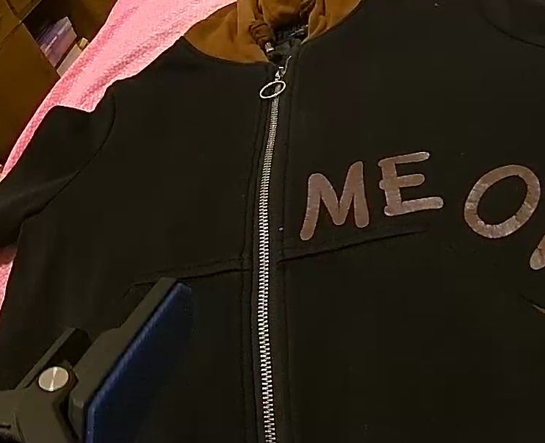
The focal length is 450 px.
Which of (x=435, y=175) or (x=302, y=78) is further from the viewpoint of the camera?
(x=302, y=78)

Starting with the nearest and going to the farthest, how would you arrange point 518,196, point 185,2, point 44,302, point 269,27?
point 518,196
point 44,302
point 269,27
point 185,2

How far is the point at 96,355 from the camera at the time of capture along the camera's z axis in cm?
8.7

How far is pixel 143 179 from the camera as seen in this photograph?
12.82 inches

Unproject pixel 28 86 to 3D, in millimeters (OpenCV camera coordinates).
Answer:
(-938, -445, 1460)

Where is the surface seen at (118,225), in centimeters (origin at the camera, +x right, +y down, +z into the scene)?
(-10.9, 0.5, 30.6)

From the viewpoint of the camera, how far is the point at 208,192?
0.292 m

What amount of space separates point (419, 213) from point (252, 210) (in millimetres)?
99

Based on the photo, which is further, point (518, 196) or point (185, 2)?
point (185, 2)

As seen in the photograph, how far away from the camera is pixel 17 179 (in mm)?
408

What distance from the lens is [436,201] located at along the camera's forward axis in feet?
0.700

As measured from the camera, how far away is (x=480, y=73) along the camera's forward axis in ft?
0.792

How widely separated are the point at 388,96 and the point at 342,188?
0.073 metres

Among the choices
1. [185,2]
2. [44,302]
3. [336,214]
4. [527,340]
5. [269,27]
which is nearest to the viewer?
[527,340]

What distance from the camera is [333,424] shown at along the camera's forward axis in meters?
0.179

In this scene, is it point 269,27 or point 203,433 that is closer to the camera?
point 203,433

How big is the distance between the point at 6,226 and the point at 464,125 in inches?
14.89

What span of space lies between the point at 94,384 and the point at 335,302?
0.481ft

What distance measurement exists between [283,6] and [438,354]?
0.334m

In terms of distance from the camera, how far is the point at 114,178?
339 millimetres

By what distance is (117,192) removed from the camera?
0.329 m

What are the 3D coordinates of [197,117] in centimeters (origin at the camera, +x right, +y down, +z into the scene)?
(-6.1, -7.9, 35.0)

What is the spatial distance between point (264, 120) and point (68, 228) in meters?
0.172
